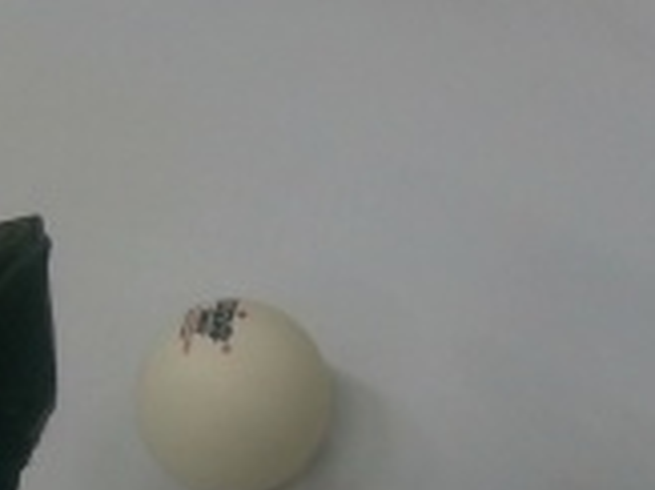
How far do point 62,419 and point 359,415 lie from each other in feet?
0.228

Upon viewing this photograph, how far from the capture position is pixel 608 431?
19.6 centimetres

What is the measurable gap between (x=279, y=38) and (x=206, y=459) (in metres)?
0.178

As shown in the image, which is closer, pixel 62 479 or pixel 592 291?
pixel 62 479

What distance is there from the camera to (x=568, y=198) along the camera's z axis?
0.244 meters

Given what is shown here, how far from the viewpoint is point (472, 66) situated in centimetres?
28.6

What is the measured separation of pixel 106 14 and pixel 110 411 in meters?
0.172

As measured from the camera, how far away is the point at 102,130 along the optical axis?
0.275m

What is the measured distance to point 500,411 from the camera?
0.658ft

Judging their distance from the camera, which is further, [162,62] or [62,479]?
[162,62]

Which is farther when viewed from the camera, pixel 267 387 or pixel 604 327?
pixel 604 327

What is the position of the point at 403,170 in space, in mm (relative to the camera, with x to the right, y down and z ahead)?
(22, -22, 255)

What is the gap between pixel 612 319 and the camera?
0.216 meters

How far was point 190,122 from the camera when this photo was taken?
276mm

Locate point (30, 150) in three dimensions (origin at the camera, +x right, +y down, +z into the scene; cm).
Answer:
(-9.2, -2.9, 27.1)

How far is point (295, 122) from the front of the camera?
273 mm

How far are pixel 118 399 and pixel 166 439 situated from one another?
0.144 ft

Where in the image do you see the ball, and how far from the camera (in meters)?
[235, 399], 0.164 meters
